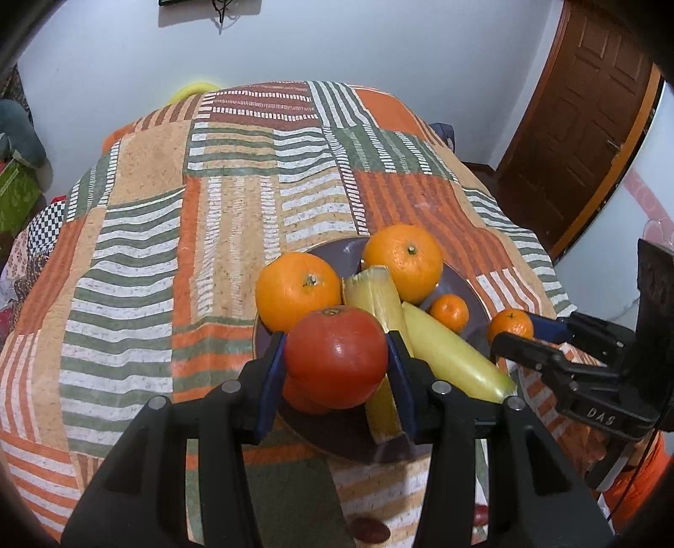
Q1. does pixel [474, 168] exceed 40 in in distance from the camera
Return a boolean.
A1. true

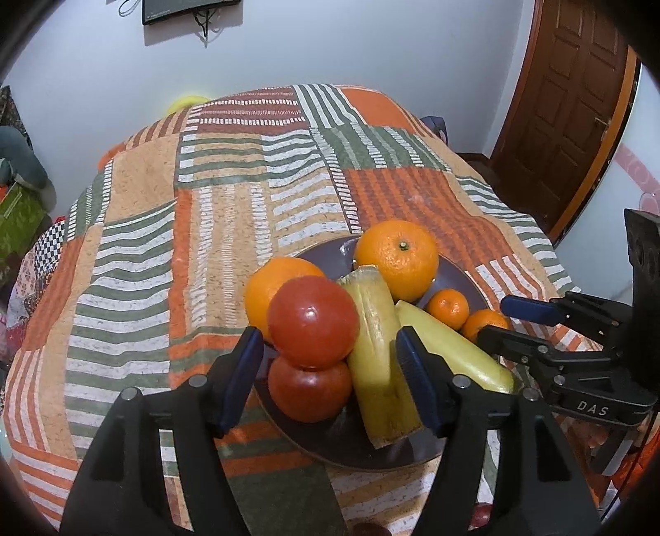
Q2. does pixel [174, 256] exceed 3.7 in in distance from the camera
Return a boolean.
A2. true

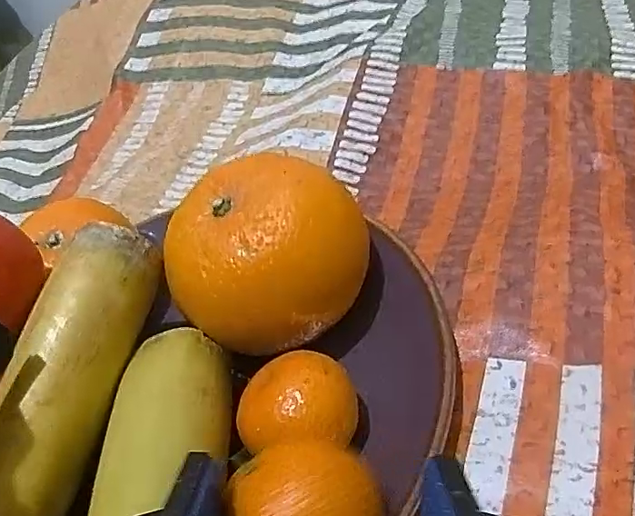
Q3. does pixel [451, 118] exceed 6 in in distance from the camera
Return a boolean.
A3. true

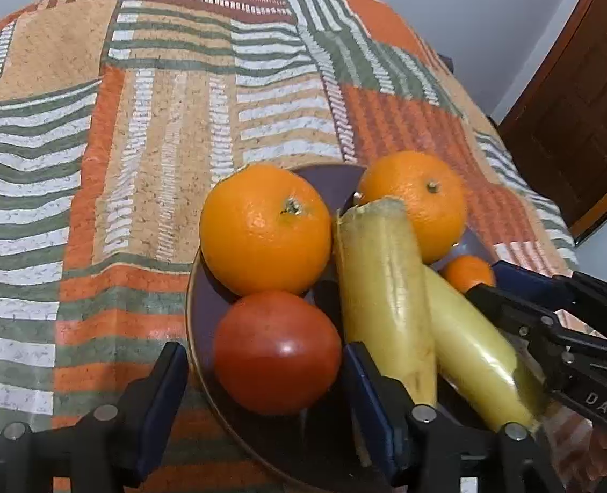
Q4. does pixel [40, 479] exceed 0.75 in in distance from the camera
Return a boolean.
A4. true

